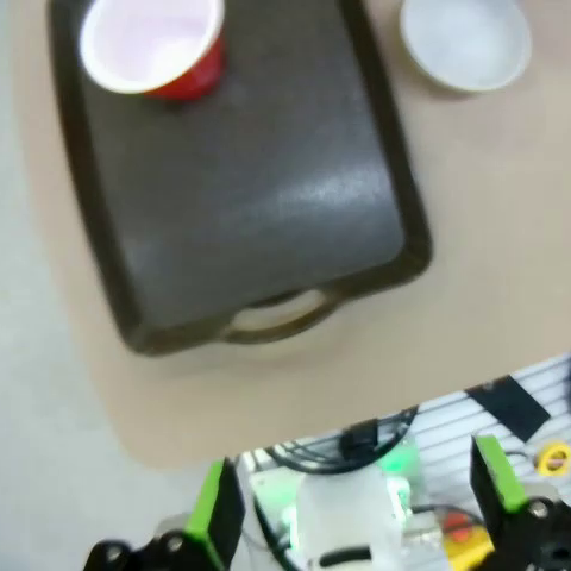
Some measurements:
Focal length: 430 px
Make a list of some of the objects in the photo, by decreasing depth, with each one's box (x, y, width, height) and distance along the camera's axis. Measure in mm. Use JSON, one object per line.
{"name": "dark brown tray", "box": [49, 0, 382, 354], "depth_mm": 360}
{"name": "white bowl", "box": [401, 0, 131, 92], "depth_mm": 343}
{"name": "red plastic cup", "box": [80, 0, 145, 100], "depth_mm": 230}

